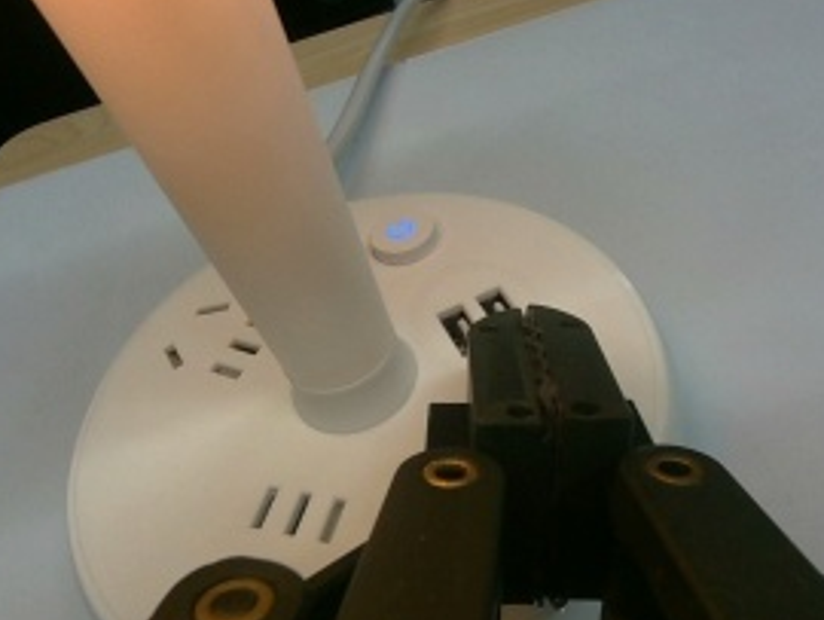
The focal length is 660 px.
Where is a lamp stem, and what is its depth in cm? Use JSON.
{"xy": [227, 178], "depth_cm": 7.9}
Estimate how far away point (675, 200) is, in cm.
18.5
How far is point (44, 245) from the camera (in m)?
0.230
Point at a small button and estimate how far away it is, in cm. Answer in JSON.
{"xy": [404, 233], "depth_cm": 14.6}
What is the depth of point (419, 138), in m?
0.227
